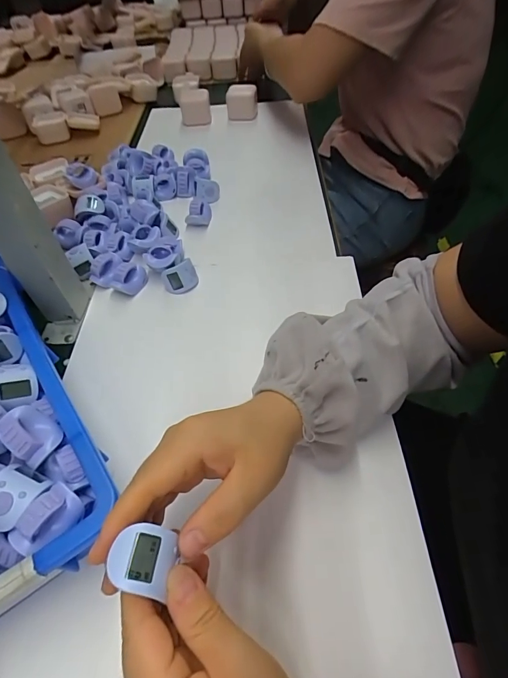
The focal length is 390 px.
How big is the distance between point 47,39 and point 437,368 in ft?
4.900

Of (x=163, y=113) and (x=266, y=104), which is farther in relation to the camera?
(x=163, y=113)

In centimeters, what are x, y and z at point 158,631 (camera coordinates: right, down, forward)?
(-4.4, 13.5, 17.9)

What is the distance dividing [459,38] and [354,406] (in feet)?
2.087

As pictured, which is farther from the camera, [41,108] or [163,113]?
[163,113]

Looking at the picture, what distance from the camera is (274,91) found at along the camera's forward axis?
768mm

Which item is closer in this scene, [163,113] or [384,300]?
[384,300]

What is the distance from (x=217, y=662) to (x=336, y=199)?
0.776m

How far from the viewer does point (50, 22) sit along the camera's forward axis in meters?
1.170

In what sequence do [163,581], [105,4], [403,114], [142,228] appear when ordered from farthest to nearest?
[105,4]
[403,114]
[142,228]
[163,581]

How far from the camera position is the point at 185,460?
0.215 meters

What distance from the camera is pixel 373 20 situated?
54.0 cm

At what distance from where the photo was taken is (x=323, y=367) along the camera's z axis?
0.265 meters

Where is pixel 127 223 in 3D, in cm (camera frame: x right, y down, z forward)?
(-16.5, -15.1, 50.3)

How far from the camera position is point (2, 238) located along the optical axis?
1.132 ft

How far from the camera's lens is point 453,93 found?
0.642 meters

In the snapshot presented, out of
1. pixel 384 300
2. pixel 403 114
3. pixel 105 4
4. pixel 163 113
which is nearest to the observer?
pixel 384 300

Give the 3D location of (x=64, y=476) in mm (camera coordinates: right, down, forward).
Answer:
(-130, 94, 266)

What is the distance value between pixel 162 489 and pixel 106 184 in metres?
0.502

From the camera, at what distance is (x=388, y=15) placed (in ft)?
1.753

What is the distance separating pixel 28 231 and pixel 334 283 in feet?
2.458

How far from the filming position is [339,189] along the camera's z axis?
78.4cm

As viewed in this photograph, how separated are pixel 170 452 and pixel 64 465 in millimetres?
101
